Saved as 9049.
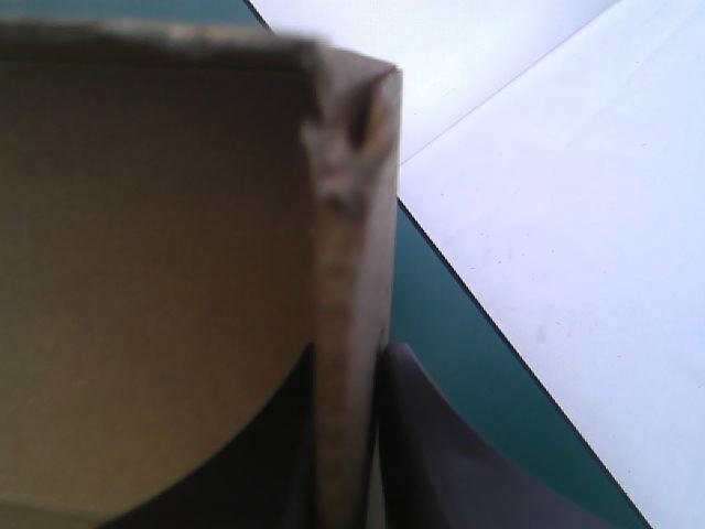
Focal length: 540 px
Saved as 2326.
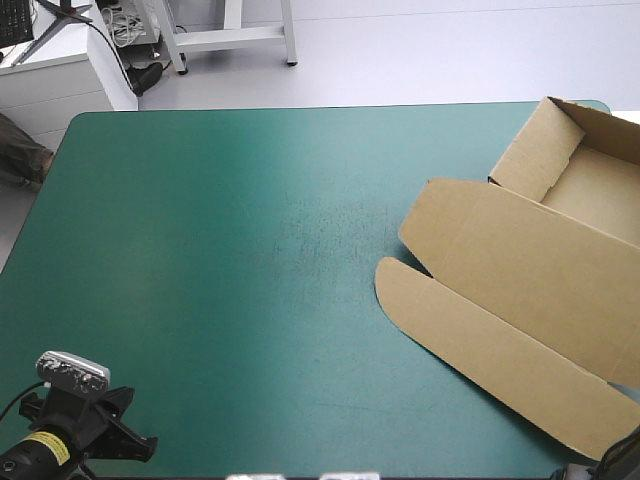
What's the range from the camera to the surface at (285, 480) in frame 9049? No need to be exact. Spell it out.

Three inches.

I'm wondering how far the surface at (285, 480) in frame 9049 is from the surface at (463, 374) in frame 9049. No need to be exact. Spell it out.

Nine inches.

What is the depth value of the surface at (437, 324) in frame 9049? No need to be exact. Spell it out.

Eleven inches.

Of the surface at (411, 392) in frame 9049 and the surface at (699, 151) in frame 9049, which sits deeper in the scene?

The surface at (699, 151) in frame 9049.

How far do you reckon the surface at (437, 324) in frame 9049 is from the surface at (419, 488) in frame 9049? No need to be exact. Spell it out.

Nine inches.

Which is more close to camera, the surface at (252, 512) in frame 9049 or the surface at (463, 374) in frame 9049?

The surface at (252, 512) in frame 9049.

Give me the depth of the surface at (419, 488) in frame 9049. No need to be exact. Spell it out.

Three inches.

